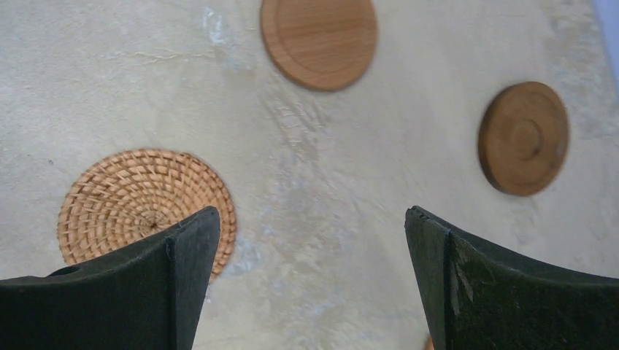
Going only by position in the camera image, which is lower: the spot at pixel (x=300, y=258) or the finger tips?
The spot at pixel (x=300, y=258) is lower in the camera image.
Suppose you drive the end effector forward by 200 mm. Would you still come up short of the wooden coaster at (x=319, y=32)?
No
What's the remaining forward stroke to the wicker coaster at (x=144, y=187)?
About 1.7 in along the axis.
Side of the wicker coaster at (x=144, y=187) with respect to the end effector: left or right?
From what I can see, left.
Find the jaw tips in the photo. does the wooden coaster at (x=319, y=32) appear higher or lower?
The wooden coaster at (x=319, y=32) is higher in the photo.
